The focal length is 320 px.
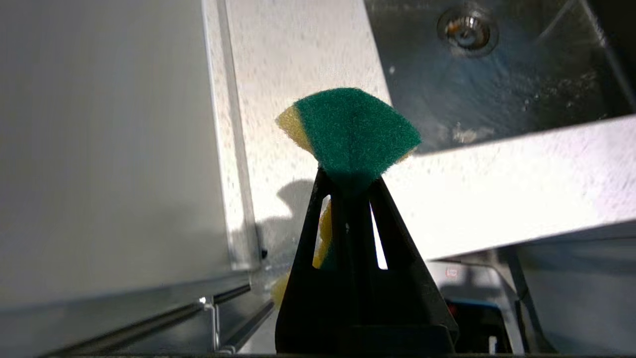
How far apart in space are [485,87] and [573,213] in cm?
33.6

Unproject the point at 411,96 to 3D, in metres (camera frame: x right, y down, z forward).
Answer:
(0.161, -0.150, 0.552)

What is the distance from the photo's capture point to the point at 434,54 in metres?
0.576

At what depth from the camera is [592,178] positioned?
30.5cm

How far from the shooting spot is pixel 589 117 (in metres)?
0.554

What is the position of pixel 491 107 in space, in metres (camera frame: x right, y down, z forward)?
(0.299, -0.133, 0.554)

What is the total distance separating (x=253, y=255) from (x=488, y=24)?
0.607 m

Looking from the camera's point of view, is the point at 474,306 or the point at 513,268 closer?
the point at 474,306

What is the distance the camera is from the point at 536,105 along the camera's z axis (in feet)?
1.830

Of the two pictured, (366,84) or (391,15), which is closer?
(366,84)

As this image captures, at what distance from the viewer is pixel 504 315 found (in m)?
0.853

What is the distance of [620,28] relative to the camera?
1.830 feet

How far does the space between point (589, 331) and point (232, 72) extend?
994 millimetres

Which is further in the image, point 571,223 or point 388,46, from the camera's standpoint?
point 388,46

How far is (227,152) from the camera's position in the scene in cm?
28.1

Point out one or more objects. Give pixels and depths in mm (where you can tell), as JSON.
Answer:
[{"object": "green-and-yellow sponge", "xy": [351, 134]}, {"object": "sink", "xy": [497, 84], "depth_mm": 566}]

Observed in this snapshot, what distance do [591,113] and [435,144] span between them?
0.942 ft

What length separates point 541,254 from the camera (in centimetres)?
90.5
